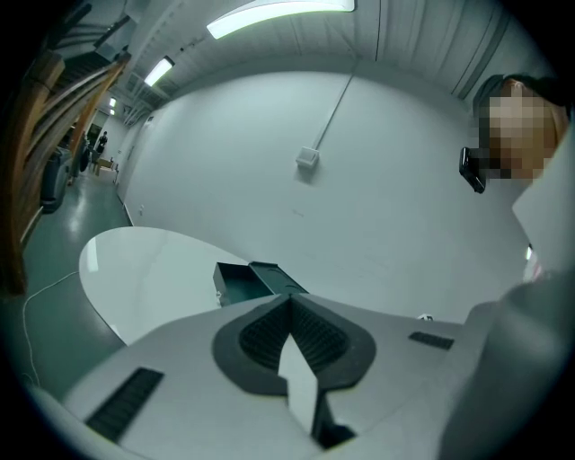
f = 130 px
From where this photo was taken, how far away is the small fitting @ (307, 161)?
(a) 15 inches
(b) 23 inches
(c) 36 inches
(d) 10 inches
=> b
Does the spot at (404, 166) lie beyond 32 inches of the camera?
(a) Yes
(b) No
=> b
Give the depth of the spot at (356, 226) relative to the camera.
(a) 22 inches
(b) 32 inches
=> a
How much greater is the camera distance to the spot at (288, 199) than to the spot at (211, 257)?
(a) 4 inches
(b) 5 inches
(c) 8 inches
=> b
